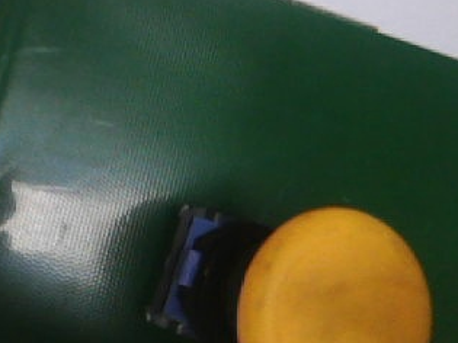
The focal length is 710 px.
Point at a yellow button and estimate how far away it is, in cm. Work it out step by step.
Location: (333, 303)
Edge pixels: (237, 319), (431, 319)
Span in the image = 431 - 237 = 194 px
Real span: about 3.7 cm
Depth = focal length * real span / span in the image = 710 * 3.7 / 194 = 13.5 cm
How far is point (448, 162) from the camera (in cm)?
22.5
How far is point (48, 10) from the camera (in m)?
0.190
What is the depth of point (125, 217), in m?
0.190
